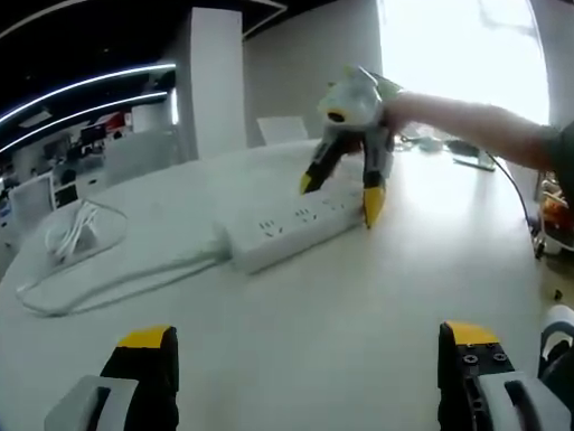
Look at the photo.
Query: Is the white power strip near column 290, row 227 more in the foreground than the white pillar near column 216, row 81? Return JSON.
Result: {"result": true}
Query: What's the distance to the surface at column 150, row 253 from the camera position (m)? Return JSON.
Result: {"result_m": 0.256}
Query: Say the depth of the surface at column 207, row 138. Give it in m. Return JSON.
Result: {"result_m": 2.756}
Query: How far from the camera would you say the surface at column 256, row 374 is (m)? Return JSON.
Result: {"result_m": 0.122}
